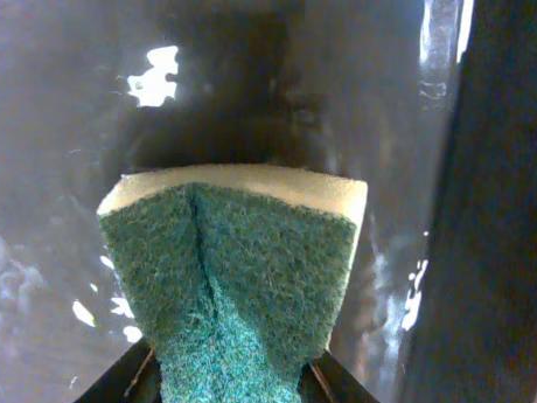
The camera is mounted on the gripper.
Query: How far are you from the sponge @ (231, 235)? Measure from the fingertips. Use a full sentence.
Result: The straight-line distance between the gripper tips and the sponge @ (231, 235) is 3.5 cm.
